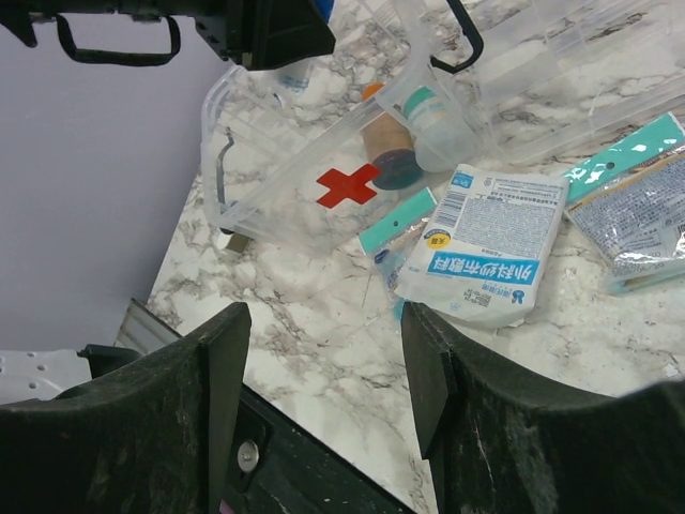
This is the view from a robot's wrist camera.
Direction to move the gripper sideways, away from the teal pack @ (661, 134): left.
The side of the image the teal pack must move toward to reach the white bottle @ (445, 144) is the left.
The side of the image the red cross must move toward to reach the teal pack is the right.
